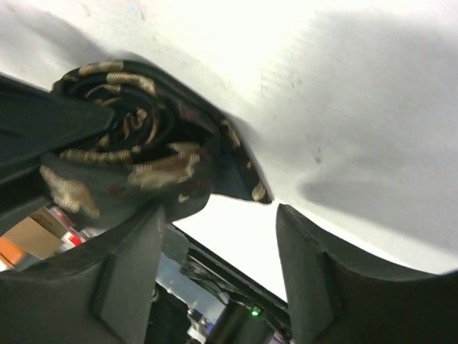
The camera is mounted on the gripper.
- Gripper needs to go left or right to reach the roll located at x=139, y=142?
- Left.
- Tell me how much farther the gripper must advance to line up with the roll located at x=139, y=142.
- Approximately 1.6 cm.
